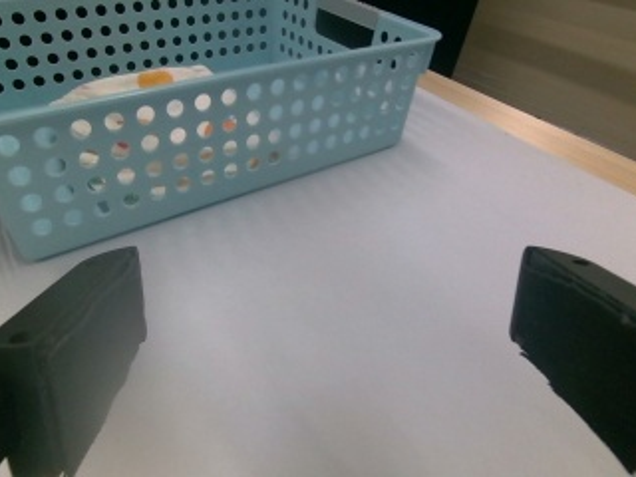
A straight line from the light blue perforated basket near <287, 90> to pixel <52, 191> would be thirteen centimetres long.
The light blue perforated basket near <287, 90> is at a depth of twenty-four centimetres.
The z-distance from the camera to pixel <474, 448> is seventeen centimetres.
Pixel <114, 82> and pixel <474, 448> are thirty-three centimetres apart.
